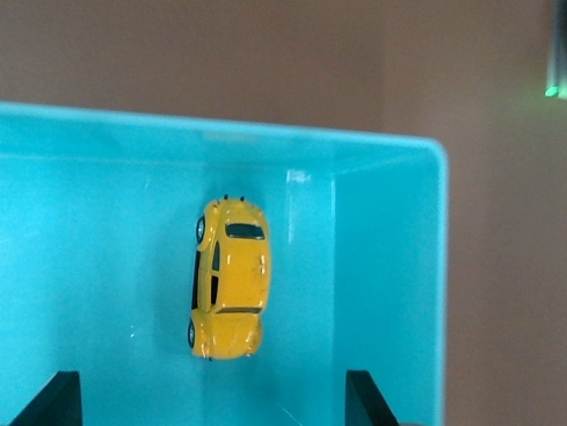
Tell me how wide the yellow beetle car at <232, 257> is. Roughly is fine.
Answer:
5 cm wide.
